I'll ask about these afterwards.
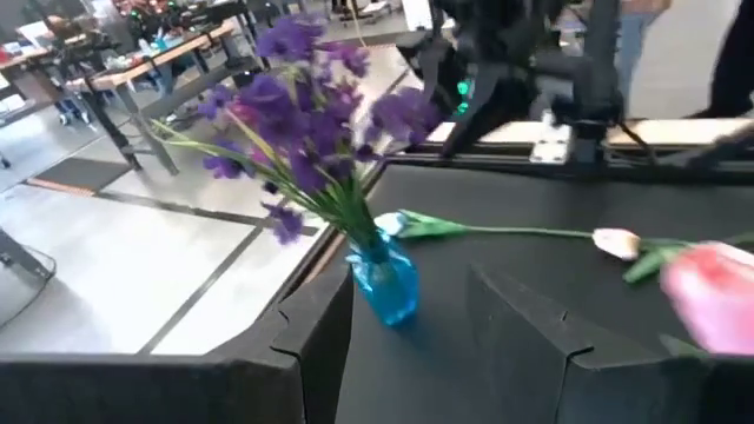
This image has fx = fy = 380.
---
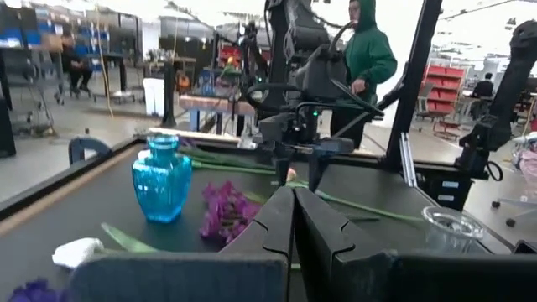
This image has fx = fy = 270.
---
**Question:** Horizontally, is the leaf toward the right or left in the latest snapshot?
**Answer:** left

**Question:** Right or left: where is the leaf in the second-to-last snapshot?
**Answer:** right

